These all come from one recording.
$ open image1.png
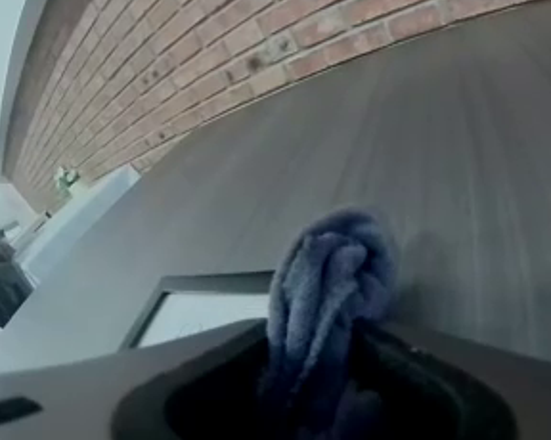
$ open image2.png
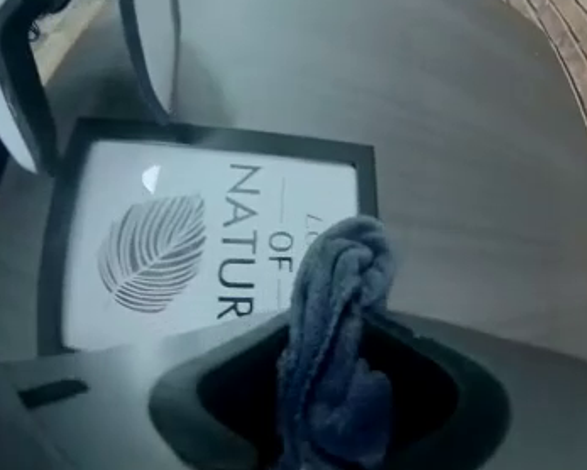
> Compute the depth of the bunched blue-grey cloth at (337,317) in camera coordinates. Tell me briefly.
That's 9.6 cm.
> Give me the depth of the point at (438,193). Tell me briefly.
Approximately 18.9 cm.
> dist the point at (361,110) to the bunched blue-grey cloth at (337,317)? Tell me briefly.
Looks like 16.3 cm.
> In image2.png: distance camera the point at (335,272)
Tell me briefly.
About 10.4 cm from the camera.
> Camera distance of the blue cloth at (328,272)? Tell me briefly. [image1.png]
10.7 cm, roughly.
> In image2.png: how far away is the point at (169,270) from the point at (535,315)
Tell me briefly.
I get 32.4 cm.
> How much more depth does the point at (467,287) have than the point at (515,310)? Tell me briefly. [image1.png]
Looks like 2.0 cm.
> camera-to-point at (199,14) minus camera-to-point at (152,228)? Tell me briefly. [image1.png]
19.5 cm farther.
